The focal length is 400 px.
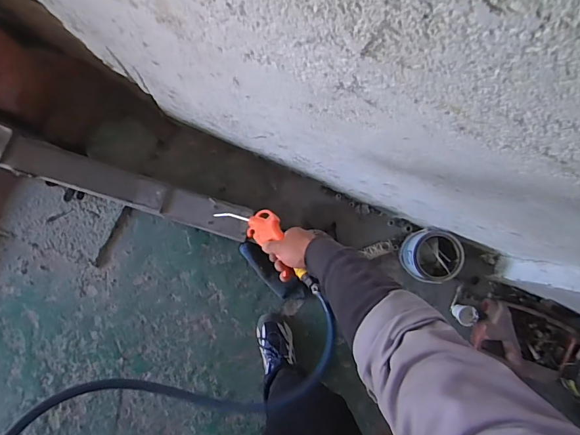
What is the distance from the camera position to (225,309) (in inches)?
51.00

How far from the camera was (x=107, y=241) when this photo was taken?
4.113 ft

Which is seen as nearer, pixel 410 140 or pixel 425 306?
pixel 425 306

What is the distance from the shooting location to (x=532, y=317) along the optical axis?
1.316m

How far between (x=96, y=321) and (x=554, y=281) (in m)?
1.331

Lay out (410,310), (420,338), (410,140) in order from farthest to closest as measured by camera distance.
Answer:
1. (410,140)
2. (410,310)
3. (420,338)

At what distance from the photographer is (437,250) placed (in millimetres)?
1267

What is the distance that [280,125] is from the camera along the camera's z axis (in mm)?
845

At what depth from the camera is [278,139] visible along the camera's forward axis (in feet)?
3.192

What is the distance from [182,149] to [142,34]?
25.34 inches

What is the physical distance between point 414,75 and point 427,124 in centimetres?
12.1

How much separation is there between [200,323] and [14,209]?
0.675 m

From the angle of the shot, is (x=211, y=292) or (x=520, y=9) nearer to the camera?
(x=520, y=9)

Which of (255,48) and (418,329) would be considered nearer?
(418,329)

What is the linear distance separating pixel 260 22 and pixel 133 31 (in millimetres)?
318

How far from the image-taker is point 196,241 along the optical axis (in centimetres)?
128.4

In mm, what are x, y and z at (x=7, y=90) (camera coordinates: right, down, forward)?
(-725, -325, 1017)

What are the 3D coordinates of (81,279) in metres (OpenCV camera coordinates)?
(-0.653, 0.196, 1.242)

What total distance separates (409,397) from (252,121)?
68.2 centimetres

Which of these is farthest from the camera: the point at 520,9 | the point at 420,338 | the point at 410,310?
the point at 410,310

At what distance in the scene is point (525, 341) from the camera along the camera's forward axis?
1294 mm

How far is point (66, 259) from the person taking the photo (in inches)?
48.61

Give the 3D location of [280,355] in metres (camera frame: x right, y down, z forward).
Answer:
(-0.031, 0.429, 1.226)
